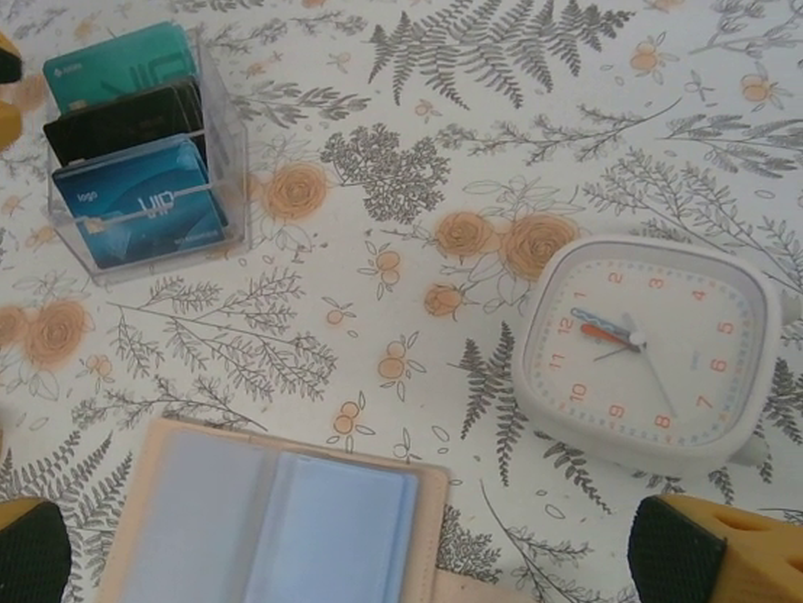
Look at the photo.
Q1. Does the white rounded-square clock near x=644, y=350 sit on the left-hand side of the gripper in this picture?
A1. No.

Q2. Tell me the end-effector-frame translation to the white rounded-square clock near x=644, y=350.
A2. Right by 12.0 cm / down by 4.2 cm / forward by 13.2 cm.

